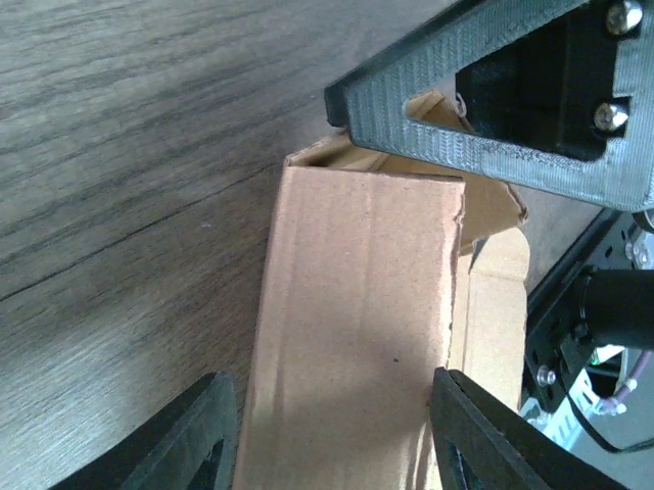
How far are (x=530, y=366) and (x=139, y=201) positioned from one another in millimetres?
280

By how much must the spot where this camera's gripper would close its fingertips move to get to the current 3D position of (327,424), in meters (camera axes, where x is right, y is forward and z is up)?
(-0.002, 0.004, -0.009)

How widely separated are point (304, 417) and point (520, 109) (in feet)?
0.39

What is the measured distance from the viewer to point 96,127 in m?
0.16

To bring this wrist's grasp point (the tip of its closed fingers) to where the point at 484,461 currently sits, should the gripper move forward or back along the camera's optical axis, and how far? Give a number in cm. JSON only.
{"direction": "back", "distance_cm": 2.9}

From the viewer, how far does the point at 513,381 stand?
27.6cm

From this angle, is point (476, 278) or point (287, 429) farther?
point (476, 278)

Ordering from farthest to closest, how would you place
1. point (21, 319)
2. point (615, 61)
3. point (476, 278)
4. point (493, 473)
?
point (476, 278), point (21, 319), point (615, 61), point (493, 473)

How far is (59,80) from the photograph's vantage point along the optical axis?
6.01 inches

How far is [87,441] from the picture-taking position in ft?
0.50

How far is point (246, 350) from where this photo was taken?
0.19 metres

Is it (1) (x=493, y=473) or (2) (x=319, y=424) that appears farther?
(2) (x=319, y=424)

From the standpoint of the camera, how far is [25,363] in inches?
5.63

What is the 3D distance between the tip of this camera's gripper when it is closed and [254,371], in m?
0.02

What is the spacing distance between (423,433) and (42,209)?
0.499ft

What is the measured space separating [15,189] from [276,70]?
4.94 inches

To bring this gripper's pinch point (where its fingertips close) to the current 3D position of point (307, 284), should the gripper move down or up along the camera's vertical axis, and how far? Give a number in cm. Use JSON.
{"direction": "up", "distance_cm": 2.5}

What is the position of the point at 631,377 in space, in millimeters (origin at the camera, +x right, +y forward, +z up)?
(289, 381, -124)

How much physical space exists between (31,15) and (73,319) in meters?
0.12

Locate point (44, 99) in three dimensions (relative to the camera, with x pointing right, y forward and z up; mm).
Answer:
(-109, 150, 56)

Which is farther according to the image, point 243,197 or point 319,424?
point 243,197

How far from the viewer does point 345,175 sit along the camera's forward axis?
10.8cm

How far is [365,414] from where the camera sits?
98mm

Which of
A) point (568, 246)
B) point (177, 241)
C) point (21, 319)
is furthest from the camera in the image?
point (568, 246)

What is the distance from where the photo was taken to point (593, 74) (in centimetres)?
9.7

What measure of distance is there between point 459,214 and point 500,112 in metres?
0.06

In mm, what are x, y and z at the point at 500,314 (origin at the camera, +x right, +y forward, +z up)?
(116, 274, -46)
